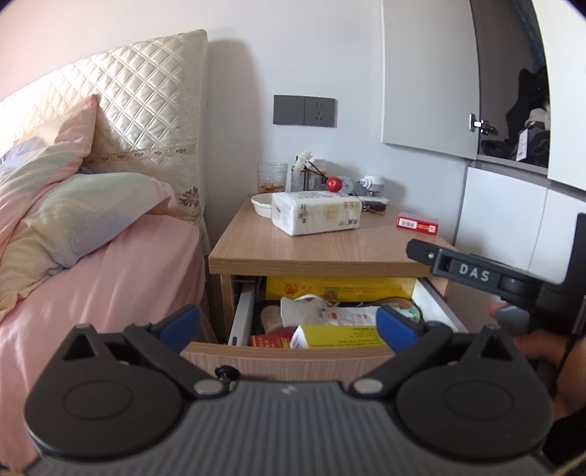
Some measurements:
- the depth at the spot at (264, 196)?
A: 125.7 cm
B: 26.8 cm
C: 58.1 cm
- C
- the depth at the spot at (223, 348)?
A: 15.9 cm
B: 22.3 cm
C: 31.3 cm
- B
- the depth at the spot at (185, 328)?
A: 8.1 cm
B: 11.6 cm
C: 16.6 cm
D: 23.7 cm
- B
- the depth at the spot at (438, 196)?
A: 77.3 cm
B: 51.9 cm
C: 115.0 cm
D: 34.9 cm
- A
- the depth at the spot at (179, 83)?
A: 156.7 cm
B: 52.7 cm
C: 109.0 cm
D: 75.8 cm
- B
